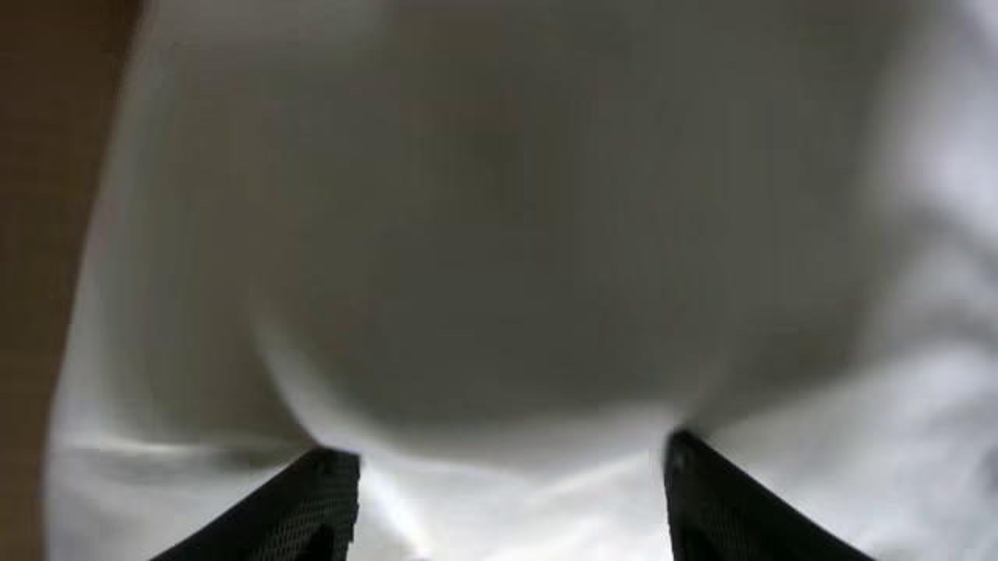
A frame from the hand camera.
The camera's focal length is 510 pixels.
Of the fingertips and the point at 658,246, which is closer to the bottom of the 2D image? The fingertips
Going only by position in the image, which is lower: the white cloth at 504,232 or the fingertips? The fingertips
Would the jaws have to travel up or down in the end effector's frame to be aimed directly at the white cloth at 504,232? Up
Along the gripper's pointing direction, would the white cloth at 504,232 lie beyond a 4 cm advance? No
